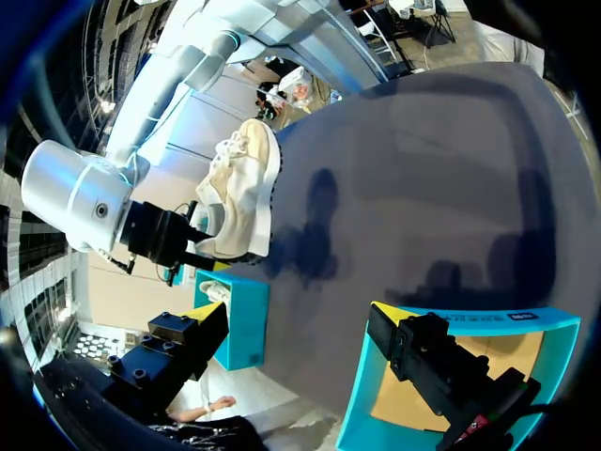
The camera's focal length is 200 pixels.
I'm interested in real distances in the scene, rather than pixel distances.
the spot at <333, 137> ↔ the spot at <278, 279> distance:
47.9 cm
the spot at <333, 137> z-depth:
56.8 cm
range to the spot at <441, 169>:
33.0 cm
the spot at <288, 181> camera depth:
67.4 cm
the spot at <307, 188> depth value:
60.4 cm
